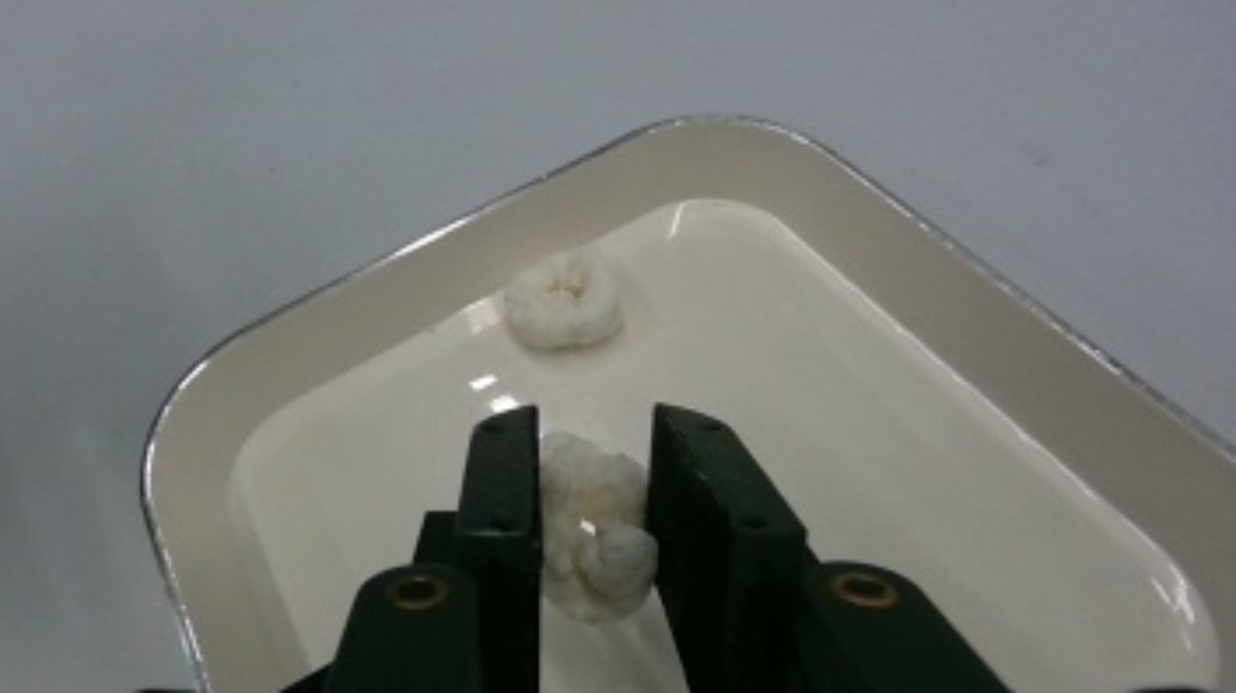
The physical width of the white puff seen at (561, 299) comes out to 1 in.
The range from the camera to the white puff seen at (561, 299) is 6 in.
